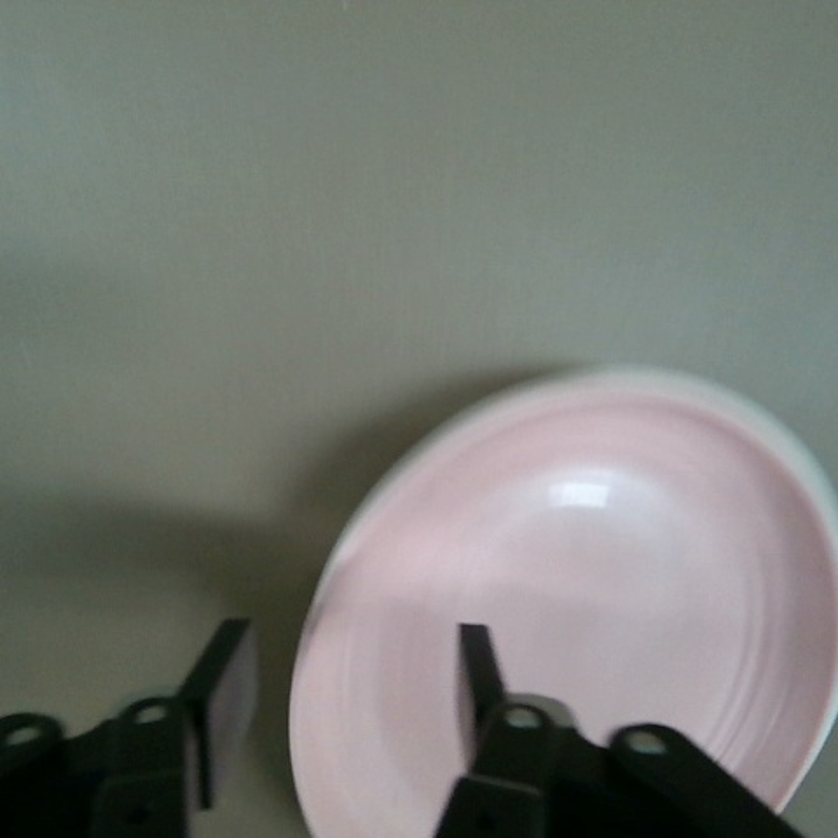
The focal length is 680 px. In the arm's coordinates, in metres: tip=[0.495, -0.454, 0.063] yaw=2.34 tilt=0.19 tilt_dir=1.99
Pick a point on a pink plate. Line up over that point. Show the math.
Pink plate: at (645, 540)
Spot straight below the gripper: (340, 620)
Offset right in the image ≈ 0.099 m
Offset up in the image ≈ 0.016 m
Image right, in the arm's axes = (cos(yaw), sin(yaw)) = (cos(2.34), sin(2.34)) = (-0.696, 0.718)
Image up, in the arm's axes = (-sin(yaw), cos(yaw)) = (-0.718, -0.696)
Move = offset right × image right + offset up × image up = 0.099 × (-0.696, 0.718) + 0.016 × (-0.718, -0.696) = (-0.080, 0.060) m
New position = tip + move = (0.495, -0.454) + (-0.080, 0.060) = (0.415, -0.394) m
Length of the move = √((-0.080)² + 0.060²) = 0.100 m
Lined up before moving (within 0.02 m)? 0.100 ≥ 0.02, so no
